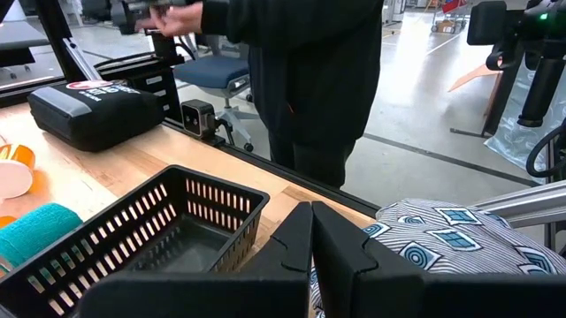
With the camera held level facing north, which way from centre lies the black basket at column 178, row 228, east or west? West
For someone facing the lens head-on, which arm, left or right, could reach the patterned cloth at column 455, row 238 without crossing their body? Left
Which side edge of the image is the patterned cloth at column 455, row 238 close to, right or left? Right
